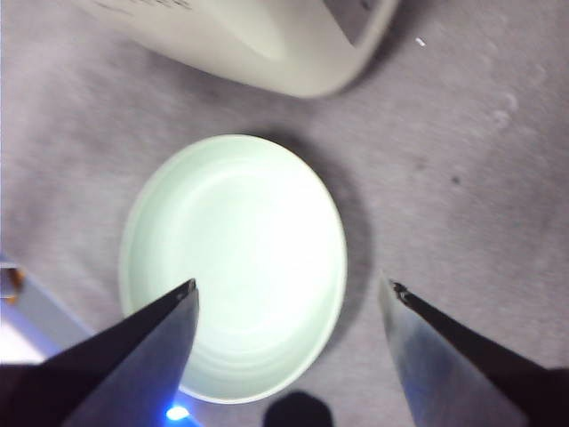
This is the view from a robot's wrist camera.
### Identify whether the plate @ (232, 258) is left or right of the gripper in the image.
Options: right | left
left

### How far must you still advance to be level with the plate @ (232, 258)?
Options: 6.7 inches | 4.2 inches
6.7 inches

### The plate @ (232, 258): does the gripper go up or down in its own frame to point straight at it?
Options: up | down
down

